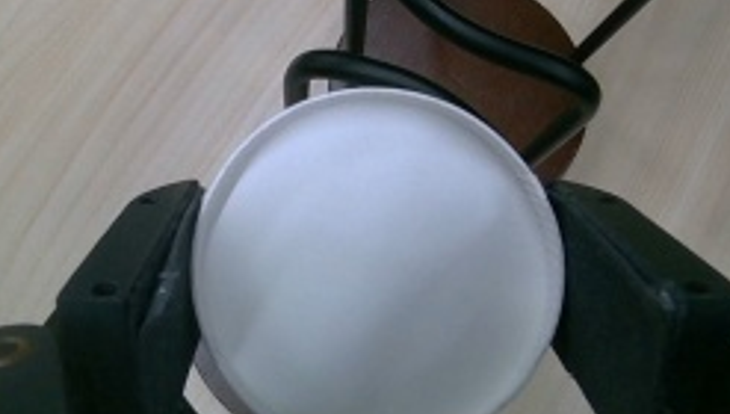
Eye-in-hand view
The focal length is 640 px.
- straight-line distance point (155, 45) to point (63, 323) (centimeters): 22
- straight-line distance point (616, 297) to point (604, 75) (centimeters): 23
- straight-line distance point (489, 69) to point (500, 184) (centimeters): 19
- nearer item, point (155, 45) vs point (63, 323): point (63, 323)
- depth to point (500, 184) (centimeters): 9
